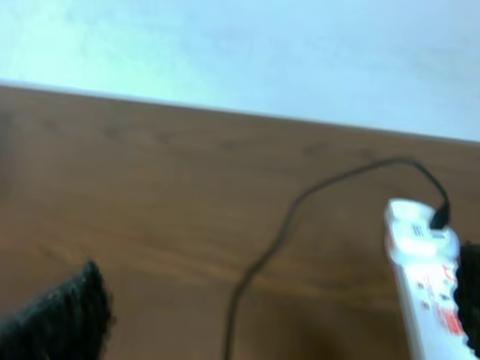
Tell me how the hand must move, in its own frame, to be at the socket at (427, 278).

Right by 16.3 cm / down by 19.5 cm / forward by 21.6 cm

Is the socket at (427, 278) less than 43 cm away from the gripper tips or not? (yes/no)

Yes

